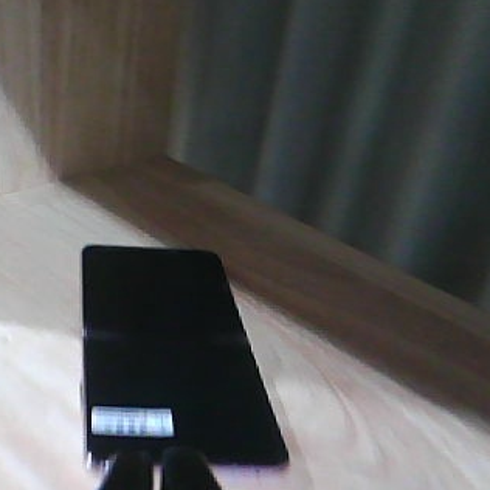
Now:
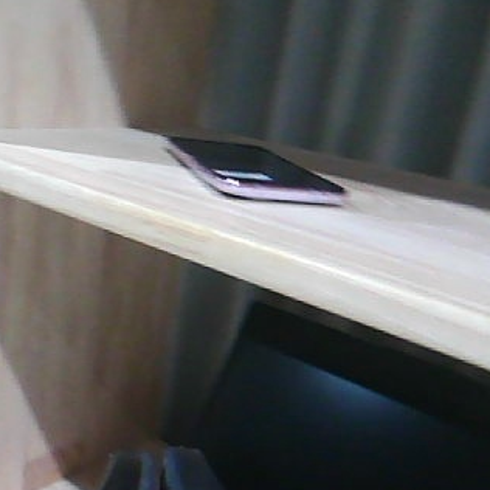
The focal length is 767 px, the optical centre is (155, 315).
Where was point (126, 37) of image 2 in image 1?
[44, 70]
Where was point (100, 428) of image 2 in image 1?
out of view
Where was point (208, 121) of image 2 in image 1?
[183, 137]
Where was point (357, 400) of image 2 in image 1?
out of view
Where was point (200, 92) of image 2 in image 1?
[167, 109]
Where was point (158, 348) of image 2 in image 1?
hidden
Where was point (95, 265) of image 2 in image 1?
hidden
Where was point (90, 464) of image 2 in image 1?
out of view
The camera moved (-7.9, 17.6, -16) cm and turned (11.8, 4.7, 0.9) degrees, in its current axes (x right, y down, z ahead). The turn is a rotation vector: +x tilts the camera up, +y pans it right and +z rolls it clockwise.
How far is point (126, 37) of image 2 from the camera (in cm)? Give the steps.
In image 1: (44, 70)
Lens distortion: small
Without the rotation = (44, 70) rotated by (-11.8, -4.7, -0.9) degrees = (-18, 235)
Parallax in y = 235 - 37 = 198 px
Pixels from centre = 235 - 315 = -80 px
Depth = (focal length * move down - pixels from centre * move ahead) / parallax = (767 * 17.6 - (-80) * (-16)) / 198 = (13499.2 - 1280) / 198 = 12219.2 / 198 = 61.7 cm
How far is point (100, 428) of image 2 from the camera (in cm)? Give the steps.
In image 1: out of view, so can't triangulate
Estimated depth: about 75.3 cm
